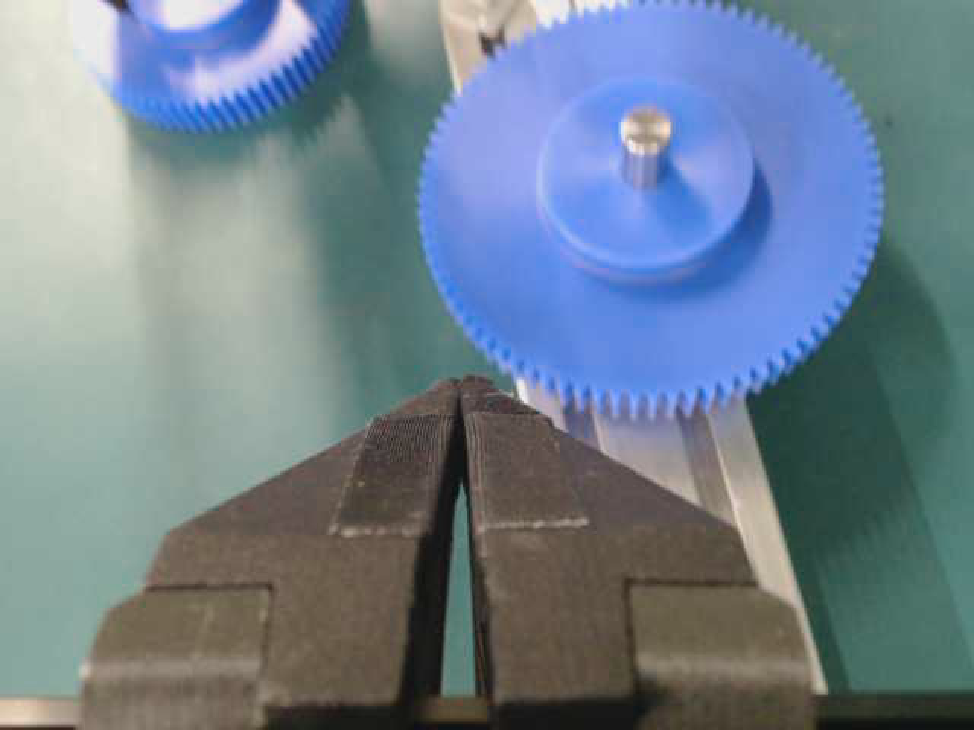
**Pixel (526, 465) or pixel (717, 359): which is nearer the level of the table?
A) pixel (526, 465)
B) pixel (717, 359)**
B) pixel (717, 359)

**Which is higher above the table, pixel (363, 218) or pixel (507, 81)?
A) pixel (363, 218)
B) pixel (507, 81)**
B) pixel (507, 81)

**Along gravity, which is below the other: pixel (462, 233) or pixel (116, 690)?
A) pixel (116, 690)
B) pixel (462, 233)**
B) pixel (462, 233)

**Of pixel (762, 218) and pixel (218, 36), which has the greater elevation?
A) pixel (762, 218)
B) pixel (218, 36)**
A) pixel (762, 218)

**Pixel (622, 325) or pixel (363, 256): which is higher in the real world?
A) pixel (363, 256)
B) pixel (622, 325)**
B) pixel (622, 325)

